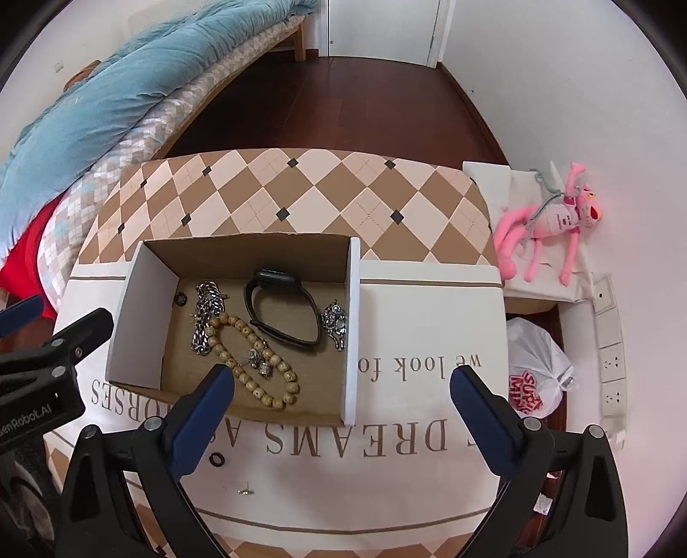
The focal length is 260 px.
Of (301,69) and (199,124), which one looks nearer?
(199,124)

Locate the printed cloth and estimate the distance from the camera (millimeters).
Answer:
(429, 386), 204 millimeters

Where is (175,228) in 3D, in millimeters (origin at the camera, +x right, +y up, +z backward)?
(-194, 75, -261)

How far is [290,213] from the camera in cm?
26.7

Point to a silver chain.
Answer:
(206, 310)

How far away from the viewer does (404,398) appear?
0.656ft

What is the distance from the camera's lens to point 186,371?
0.201 metres

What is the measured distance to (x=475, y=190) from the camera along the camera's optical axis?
0.292 m

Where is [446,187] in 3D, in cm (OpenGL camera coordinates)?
(12.9, 12.8, -28.9)

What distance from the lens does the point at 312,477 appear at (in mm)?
173

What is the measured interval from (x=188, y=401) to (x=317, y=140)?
3.723 ft

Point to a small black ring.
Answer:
(216, 459)

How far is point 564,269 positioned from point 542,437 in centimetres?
69.2

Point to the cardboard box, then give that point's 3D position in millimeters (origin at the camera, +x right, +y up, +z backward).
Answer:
(257, 251), at (-63, 30, -191)

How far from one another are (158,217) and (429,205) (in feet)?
1.089

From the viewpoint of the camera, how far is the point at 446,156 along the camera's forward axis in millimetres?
982

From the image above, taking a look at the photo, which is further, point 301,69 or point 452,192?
point 301,69

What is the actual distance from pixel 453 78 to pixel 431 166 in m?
1.745

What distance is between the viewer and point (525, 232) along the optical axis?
0.556m

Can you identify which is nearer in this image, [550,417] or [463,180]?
[463,180]

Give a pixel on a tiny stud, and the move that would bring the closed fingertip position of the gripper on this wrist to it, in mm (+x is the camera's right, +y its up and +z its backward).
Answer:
(245, 491), offset (-81, -130, -35)

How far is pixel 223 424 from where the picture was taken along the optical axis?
18.7cm

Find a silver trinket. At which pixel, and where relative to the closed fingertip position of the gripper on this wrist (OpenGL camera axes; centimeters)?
(335, 322), offset (-0.6, 1.1, -9.1)
